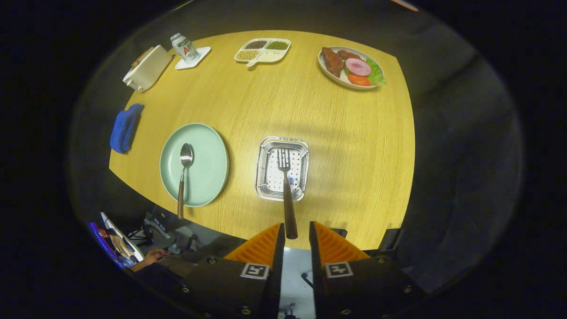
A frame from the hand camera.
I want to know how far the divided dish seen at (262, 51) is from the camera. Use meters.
Looks like 0.373 meters.
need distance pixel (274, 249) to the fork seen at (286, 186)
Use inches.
Somewhere around 5.8 inches.
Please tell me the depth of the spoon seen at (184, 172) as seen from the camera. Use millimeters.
It's about 322 millimeters away.
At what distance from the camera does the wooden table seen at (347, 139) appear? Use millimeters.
Approximately 329 millimeters.
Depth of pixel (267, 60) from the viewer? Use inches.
Depth: 14.4 inches.
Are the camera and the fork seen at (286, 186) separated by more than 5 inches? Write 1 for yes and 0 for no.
1
